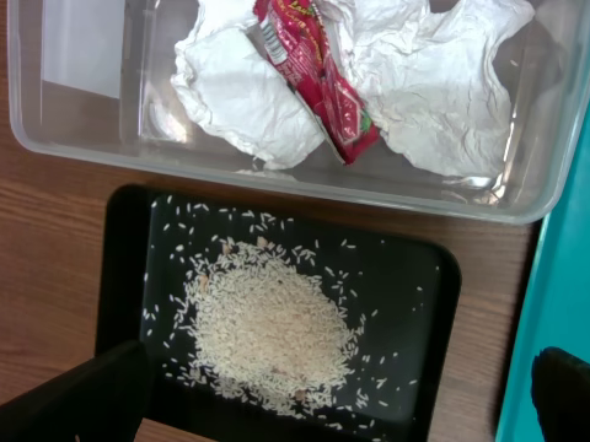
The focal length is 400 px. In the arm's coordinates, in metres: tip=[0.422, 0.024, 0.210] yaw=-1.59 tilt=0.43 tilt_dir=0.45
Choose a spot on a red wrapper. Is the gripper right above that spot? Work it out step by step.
Red wrapper: pixel (306, 50)
Spot straight below the gripper: (398, 245)
Gap right in the image ≈ -0.062 m
Gap up in the image ≈ 0.134 m
Image right, in the arm's axes = (cos(yaw), sin(yaw)) = (cos(-1.59), sin(-1.59)) = (-0.019, -1.000)
Image up, in the arm's axes = (-sin(yaw), cos(yaw)) = (1.000, -0.019)
Move = gap right * image right + gap up * image up = -0.062 * (-0.019, -1.000) + 0.134 * (1.000, -0.019) = (0.135, 0.059) m
New position = tip + move = (0.422, 0.024) + (0.135, 0.059) = (0.557, 0.083) m
Length of the move = sqrt(0.135^2 + 0.059^2) = 0.147 m
Lined up (within 0.02 m)? 0.147 >= 0.02, so no
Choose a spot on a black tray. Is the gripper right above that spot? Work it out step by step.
Black tray: pixel (401, 264)
Spot straight below the gripper: (398, 245)
Gap right in the image ≈ 0.003 m
Gap up in the image ≈ -0.015 m
Image right, in the arm's axes = (cos(yaw), sin(yaw)) = (cos(-1.59), sin(-1.59)) = (-0.019, -1.000)
Image up, in the arm's axes = (-sin(yaw), cos(yaw)) = (1.000, -0.019)
Move = gap right * image right + gap up * image up = 0.003 * (-0.019, -1.000) + (-0.015) * (1.000, -0.019) = (-0.015, -0.003) m
New position = tip + move = (0.422, 0.024) + (-0.015, -0.003) = (0.407, 0.021) m
Length of the move = sqrt((-0.015)^2 + (-0.003)^2) = 0.015 m
Lined up (within 0.02 m)? 0.015 < 0.02, so yes
